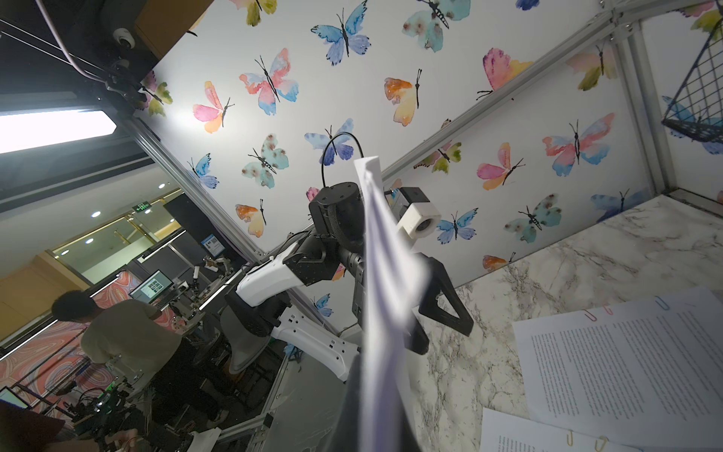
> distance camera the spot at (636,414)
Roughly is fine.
Looks like 14 in.
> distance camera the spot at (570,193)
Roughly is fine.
Looks like 26 in.
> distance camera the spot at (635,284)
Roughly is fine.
Looks like 19 in.
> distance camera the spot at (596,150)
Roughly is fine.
Looks like 24 in.
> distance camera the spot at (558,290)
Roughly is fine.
Looks like 22 in.
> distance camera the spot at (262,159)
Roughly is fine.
Looks like 29 in.
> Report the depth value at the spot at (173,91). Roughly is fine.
Approximately 26 in.
